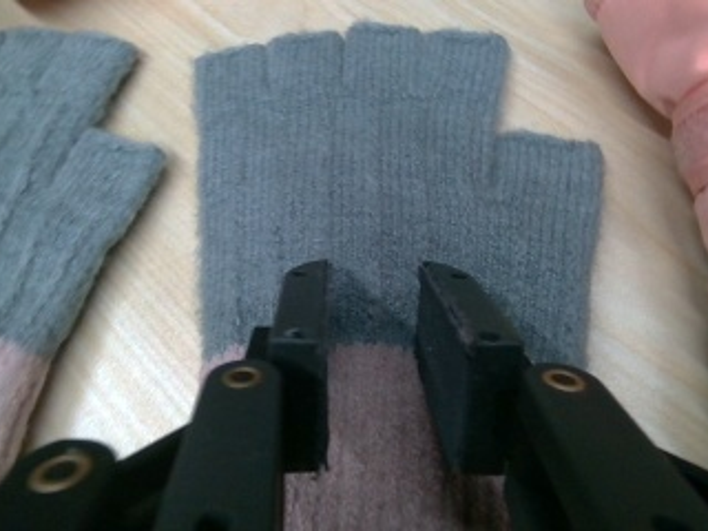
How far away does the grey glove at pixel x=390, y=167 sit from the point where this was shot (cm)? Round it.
The camera is 12 cm from the grey glove at pixel x=390, y=167.
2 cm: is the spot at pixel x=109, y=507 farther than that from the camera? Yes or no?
Yes.
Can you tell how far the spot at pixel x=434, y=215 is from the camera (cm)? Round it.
I'd estimate 11 cm.
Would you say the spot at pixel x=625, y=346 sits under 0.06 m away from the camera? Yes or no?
No.
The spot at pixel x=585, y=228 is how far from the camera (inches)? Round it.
It's roughly 4 in from the lens.
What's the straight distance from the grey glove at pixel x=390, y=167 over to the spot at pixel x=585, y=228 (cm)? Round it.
~5 cm
